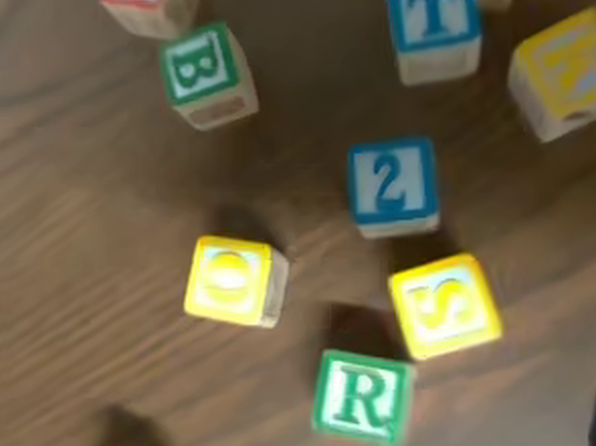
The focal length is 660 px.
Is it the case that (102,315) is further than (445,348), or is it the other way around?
(102,315)

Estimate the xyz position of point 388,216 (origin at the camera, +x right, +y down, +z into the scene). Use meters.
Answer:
(0.031, -0.002, 0.234)

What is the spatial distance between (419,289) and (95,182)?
15.6 centimetres

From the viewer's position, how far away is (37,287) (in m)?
0.290

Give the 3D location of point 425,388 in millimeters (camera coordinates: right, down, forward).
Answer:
(47, 62, 249)

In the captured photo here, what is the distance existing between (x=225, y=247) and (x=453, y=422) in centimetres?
10.6

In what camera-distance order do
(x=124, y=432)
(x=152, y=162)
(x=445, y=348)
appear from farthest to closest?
(x=152, y=162)
(x=124, y=432)
(x=445, y=348)

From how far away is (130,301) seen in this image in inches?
11.02

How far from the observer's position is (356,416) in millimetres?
222

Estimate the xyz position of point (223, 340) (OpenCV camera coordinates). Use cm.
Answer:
(-3.1, 4.8, 26.8)

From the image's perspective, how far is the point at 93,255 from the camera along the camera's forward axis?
11.34 inches

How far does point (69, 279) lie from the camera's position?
0.288m

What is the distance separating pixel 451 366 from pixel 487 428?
2.5 cm

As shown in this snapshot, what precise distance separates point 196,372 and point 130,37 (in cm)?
15.9

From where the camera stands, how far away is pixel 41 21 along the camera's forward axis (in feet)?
1.048

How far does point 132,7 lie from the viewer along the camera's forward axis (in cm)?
27.5

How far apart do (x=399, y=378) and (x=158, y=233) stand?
123 mm

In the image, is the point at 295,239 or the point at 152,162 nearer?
the point at 295,239

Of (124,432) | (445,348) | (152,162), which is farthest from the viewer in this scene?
(152,162)

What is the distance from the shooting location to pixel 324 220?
0.270 meters

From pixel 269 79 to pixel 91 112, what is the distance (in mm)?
86

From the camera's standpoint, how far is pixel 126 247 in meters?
0.286

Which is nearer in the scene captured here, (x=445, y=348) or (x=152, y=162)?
(x=445, y=348)
